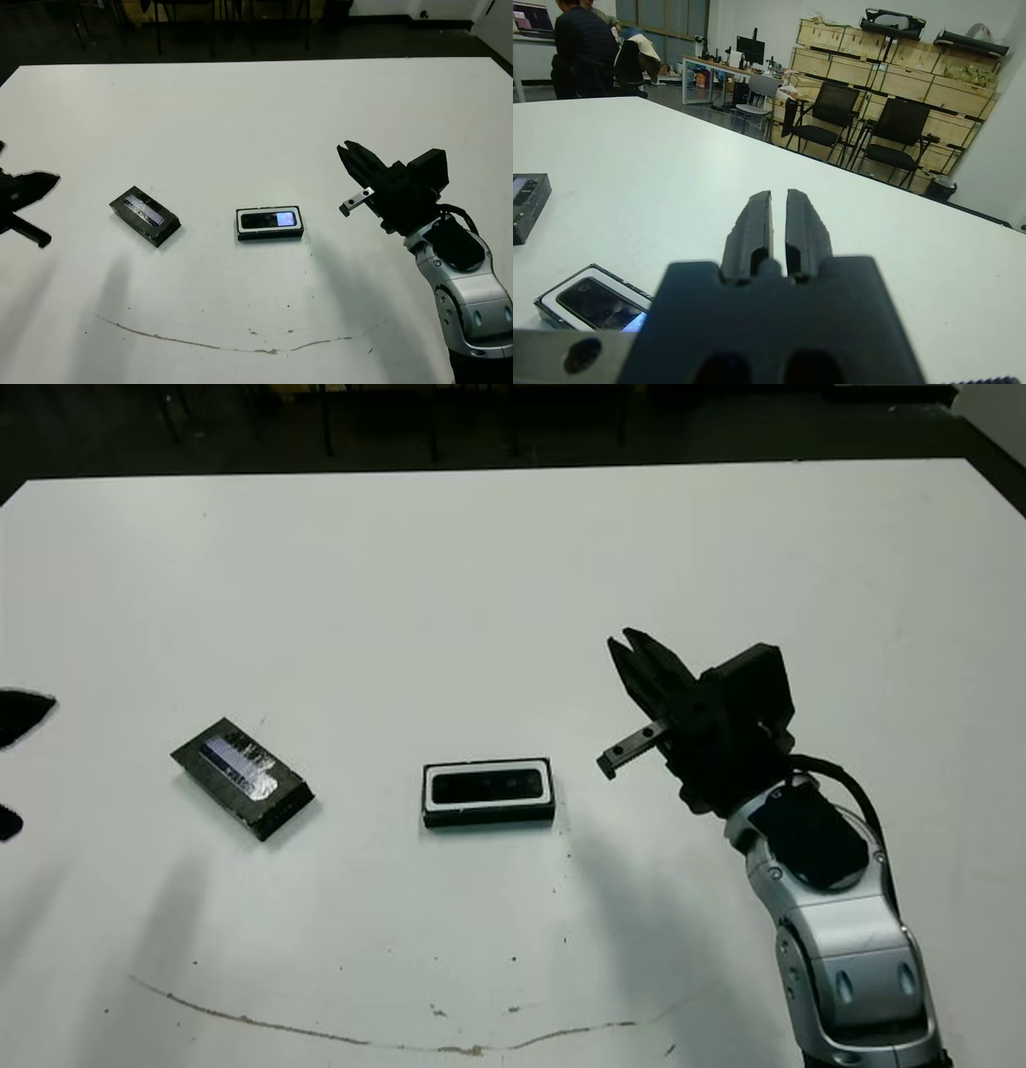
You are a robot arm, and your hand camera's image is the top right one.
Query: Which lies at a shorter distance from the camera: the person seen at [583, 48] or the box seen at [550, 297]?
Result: the box
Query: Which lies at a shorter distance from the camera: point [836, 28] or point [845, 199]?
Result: point [845, 199]
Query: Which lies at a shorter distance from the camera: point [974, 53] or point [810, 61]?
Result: point [974, 53]
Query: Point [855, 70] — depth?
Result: 2.56 meters
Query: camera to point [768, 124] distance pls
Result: 2.84 meters
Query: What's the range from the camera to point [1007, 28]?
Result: 2.16 meters
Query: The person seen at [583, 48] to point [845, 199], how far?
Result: 2.05 meters
